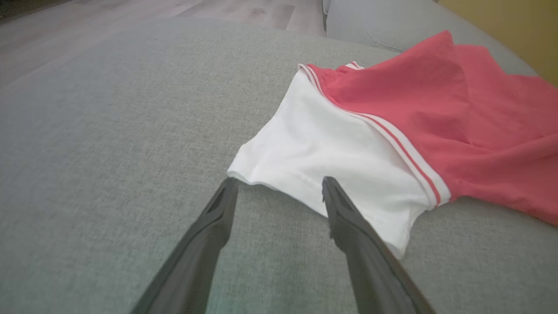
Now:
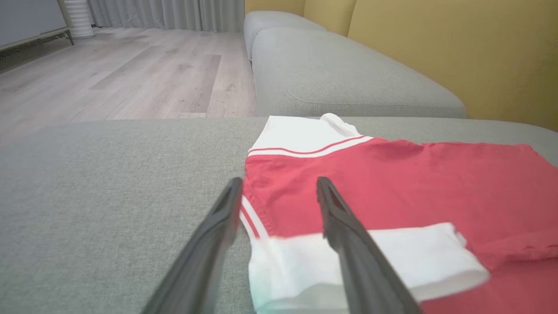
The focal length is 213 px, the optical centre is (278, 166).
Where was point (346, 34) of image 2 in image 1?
[436, 1]
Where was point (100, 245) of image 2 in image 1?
[247, 69]
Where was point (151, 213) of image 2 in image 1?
[277, 64]
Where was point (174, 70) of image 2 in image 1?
[249, 13]
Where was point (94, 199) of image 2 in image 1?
[236, 50]
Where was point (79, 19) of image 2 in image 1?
out of view
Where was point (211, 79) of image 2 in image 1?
[282, 27]
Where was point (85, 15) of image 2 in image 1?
out of view
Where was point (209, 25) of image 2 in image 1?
out of view
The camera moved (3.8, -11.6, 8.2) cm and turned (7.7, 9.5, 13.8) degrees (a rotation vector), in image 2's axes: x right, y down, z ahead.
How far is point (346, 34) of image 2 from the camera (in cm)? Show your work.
Same point in image 1: (436, 1)
Lens distortion: too large to triangulate
Estimated depth ≈ 139.1 cm
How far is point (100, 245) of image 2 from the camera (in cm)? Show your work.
Same point in image 1: (247, 69)
Lens distortion: too large to triangulate
Estimated depth ≈ 15.0 cm
